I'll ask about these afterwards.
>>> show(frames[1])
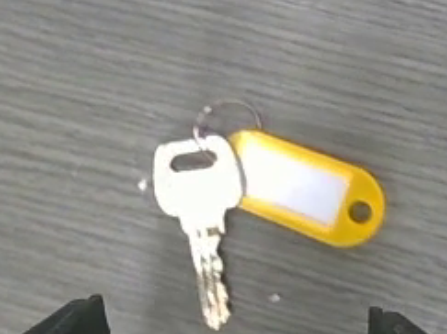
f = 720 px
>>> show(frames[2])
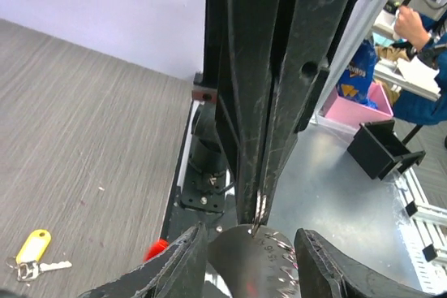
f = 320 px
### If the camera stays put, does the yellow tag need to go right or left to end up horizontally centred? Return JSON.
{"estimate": "right"}

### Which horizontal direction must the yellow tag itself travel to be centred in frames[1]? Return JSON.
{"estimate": "left"}

